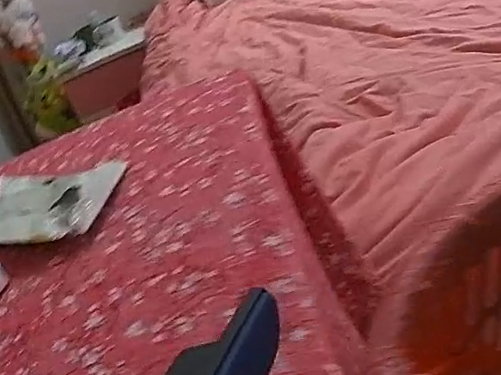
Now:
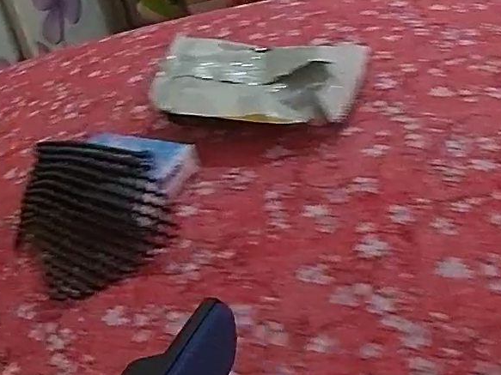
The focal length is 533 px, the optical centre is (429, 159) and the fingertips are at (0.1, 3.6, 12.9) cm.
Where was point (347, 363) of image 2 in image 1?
out of view
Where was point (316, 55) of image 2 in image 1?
[76, 181]
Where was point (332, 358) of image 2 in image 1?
out of view
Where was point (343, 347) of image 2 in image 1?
out of view
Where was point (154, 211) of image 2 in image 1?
out of view
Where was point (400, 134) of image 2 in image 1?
[130, 231]
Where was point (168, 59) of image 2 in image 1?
out of view
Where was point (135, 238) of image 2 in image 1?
out of view
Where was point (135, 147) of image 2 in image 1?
out of view
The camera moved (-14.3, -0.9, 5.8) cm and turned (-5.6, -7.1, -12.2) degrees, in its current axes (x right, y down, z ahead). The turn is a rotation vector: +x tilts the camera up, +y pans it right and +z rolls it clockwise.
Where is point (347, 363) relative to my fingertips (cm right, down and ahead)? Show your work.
Match in image 1: out of view, so can't triangulate
Depth ≈ 17.0 cm
Right of the camera ≈ -2.8 cm
Down from the camera ≈ 6.9 cm
Offset = (right, down, depth) - fingertips = (-2.8, 6.9, 17.0) - (0.1, 3.6, 12.9) = (-2.9, 3.3, 4.1) cm
Is that point where the fingertips would close? no
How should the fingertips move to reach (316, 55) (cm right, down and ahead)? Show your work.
Match in image 1: (76, 181)
Lens distortion: too large to triangulate
Depth ≈ 28.9 cm
Right of the camera ≈ -6.3 cm
Down from the camera ≈ -5.8 cm
Offset = (right, down, depth) - fingertips = (-6.3, -5.8, 28.9) - (0.1, 3.6, 12.9) = (-6.4, -9.4, 16.0) cm
Is that point where the fingertips would close? no
